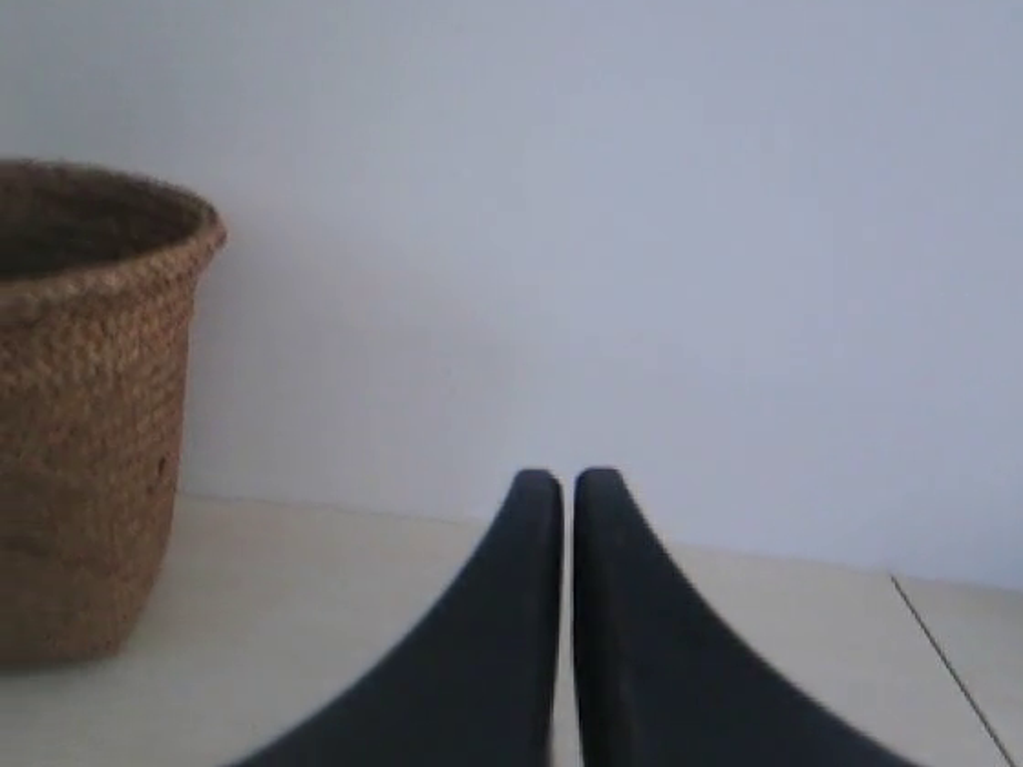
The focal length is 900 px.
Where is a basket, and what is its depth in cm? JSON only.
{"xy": [83, 411], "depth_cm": 46.3}
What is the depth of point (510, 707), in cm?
6.6
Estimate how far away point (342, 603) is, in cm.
60.0
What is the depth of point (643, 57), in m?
0.583
